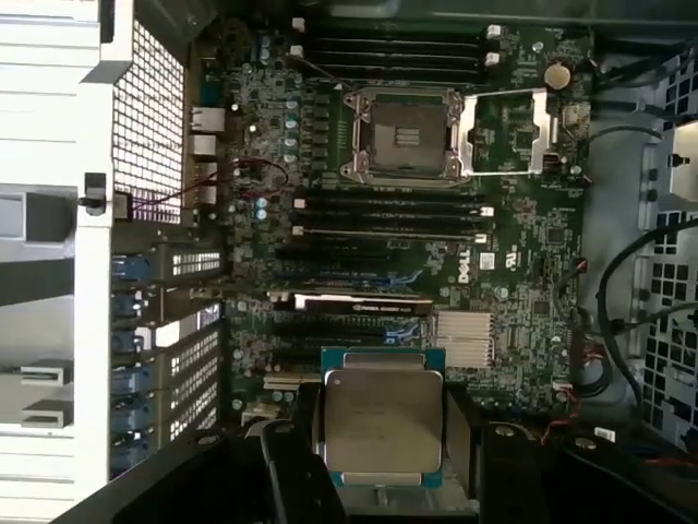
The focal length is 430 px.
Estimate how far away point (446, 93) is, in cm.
33.6
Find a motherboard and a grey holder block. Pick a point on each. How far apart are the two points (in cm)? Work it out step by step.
Motherboard: pixel (404, 158), depth ≈ 33.9 cm
Grey holder block: pixel (45, 414), depth ≈ 35.3 cm
Difference in the image plane ≈ 36.0 cm
Depth difference = 35.3 − 33.9 = 1.4 cm
Straight-line distance = √(difference in the image plane² + depth difference²) = √(36.0² + 1.4²) = 36.0 cm
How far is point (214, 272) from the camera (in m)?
0.33
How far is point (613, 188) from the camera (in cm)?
35.6
